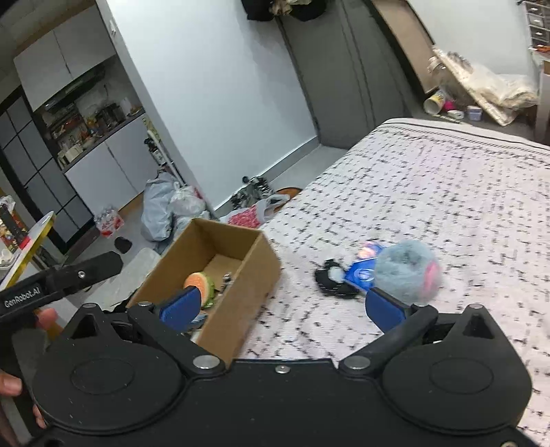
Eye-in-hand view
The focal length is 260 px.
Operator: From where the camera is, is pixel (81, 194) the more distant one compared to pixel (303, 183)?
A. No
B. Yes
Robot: B.
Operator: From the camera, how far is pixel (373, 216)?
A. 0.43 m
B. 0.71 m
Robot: A.
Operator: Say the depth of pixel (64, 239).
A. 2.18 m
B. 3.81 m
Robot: A.
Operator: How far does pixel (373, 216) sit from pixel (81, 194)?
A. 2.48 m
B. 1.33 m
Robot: A.
